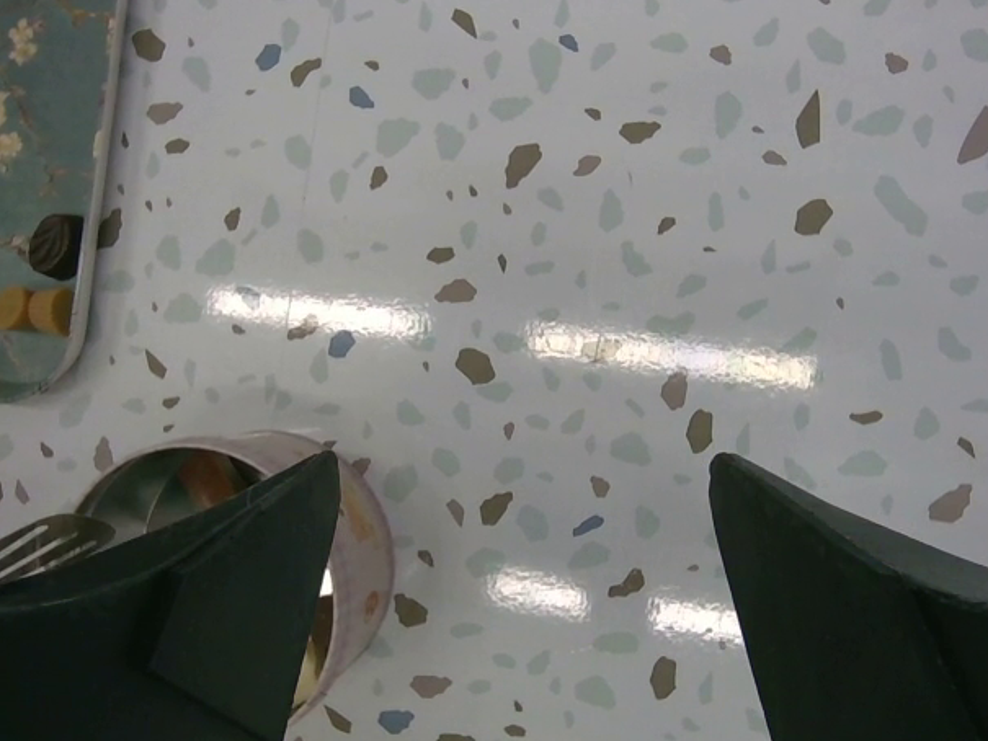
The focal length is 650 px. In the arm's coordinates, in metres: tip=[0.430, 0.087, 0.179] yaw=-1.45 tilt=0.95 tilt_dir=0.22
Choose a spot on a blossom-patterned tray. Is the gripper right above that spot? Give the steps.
Blossom-patterned tray: pixel (56, 38)
Where the gripper would land: (574, 450)
Error right in the picture ≈ -0.278 m
Error up in the picture ≈ 0.221 m
Picture right, in the arm's axes = (cos(yaw), sin(yaw)) = (cos(-1.45), sin(-1.45)) = (0.121, -0.993)
Picture up, in the arm's axes = (-sin(yaw), cos(yaw)) = (0.993, 0.121)
Move = error right × picture right + error up × picture up = -0.278 × (0.121, -0.993) + 0.221 × (0.993, 0.121) = (0.186, 0.303) m
Target = tip + move = (0.430, 0.087) + (0.186, 0.303) = (0.616, 0.390) m
Distance to move = √(0.186² + 0.303²) = 0.356 m
Lined up (within 0.02 m)? 0.356 ≥ 0.02, so no
